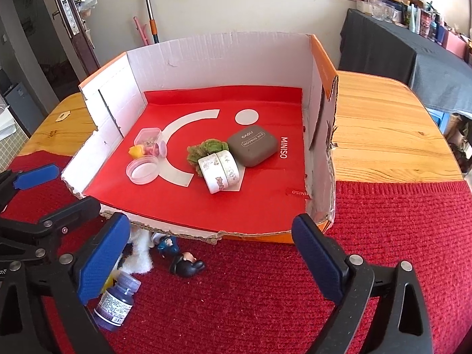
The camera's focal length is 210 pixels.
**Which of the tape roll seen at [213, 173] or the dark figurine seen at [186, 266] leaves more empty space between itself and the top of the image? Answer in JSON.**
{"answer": "the dark figurine"}

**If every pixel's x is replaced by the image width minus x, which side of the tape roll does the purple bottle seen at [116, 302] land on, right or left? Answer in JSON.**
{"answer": "right"}

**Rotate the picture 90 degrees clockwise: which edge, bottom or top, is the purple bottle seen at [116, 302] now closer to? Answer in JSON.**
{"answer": "top"}

